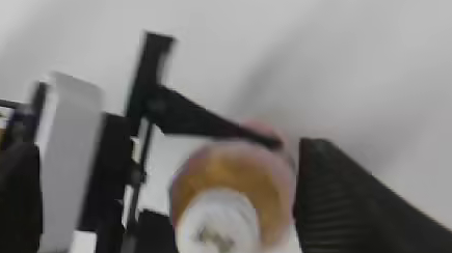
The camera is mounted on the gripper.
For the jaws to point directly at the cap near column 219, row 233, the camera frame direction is down.
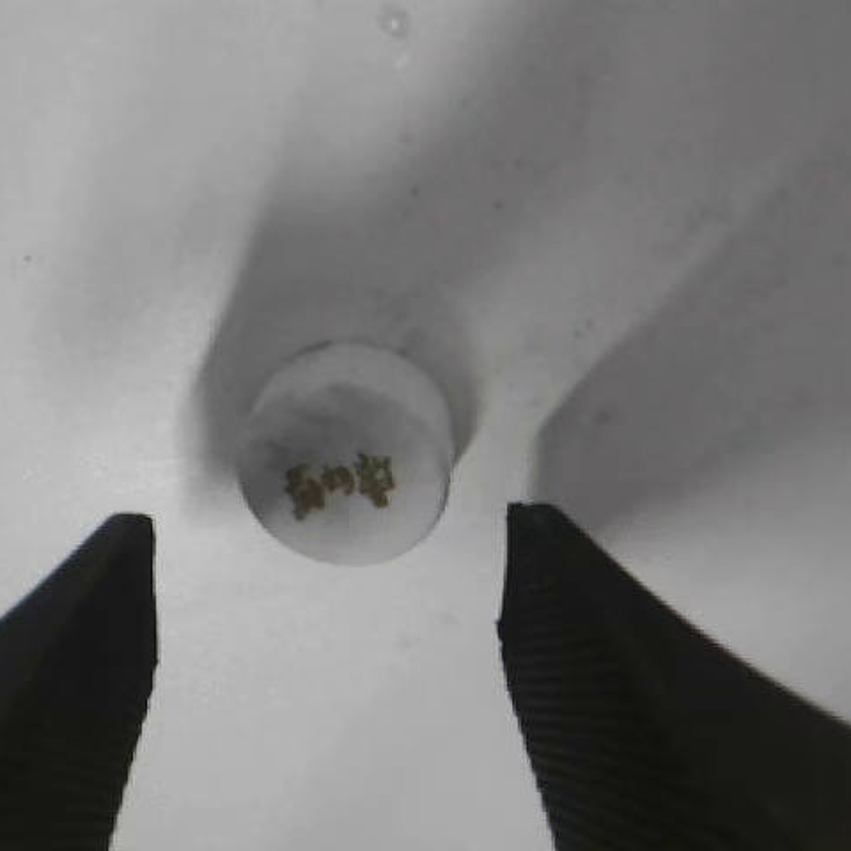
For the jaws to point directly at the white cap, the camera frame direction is up.
